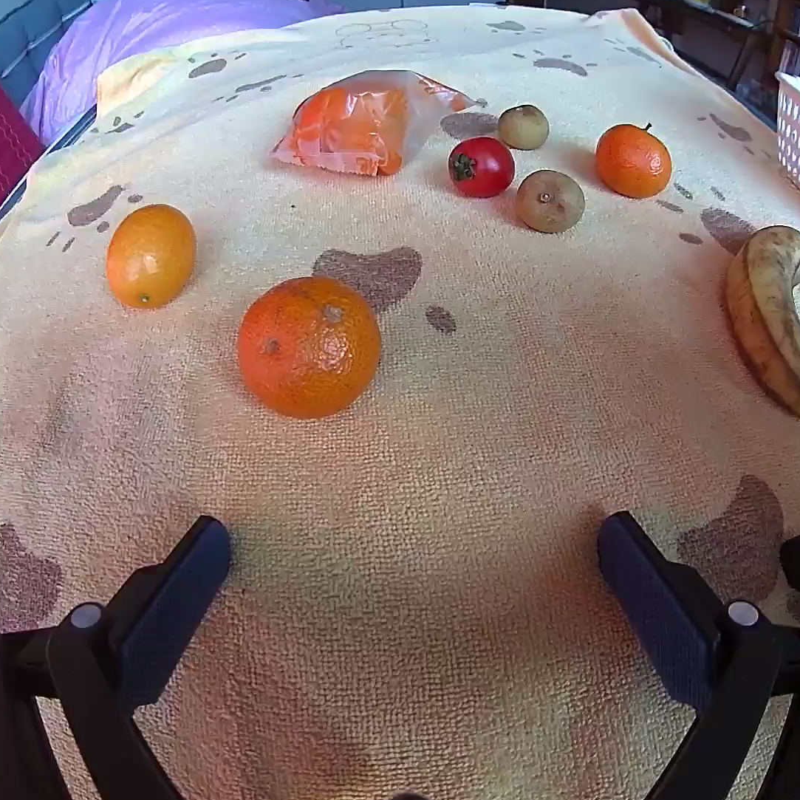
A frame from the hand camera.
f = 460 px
When the orange plastic bag near x=357, y=122 is moved to the yellow towel near x=416, y=462, is the motion up or down in the image? Down.
Look at the orange plastic bag near x=357, y=122. Is the large orange near x=309, y=346 farther from the camera than that, or closer? Closer.
The location of the yellow towel near x=416, y=462: how do I move the oval orange fruit near x=151, y=255 there, using the camera's left/right, up/down and forward/back? 97 mm right / 69 mm down / 20 mm back.
Is the oval orange fruit near x=151, y=255 to the right of the large orange near x=309, y=346 or to the left of it, in the image? Left.
if the fingers only open to 20 mm, is the large orange near x=309, y=346 too wide for them? Yes or no? Yes.
On screen, must the large orange near x=309, y=346 move down or up to reach the orange plastic bag near x=357, y=122? Up.
